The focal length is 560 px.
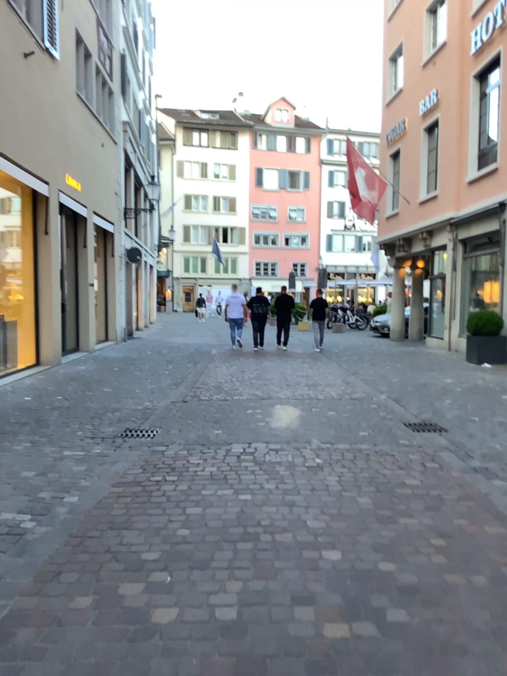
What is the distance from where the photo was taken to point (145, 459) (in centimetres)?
432

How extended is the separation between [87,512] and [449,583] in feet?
6.70

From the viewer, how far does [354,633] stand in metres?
2.06

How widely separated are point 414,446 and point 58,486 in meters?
2.80

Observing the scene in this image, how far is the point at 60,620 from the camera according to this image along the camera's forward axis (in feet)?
7.19

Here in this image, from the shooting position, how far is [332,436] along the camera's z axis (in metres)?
4.98

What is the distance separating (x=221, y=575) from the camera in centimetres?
250

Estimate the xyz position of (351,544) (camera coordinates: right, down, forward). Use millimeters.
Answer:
(500, 1080, 2822)

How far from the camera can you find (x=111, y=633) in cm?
209

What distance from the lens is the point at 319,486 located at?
3.70m

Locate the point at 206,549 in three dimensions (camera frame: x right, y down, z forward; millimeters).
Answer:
(-232, 1090, 2781)

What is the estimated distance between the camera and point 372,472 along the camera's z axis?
398 centimetres

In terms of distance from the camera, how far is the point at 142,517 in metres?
3.22

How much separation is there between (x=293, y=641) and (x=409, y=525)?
127cm

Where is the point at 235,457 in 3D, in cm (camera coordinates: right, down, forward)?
(-14, 99, 436)
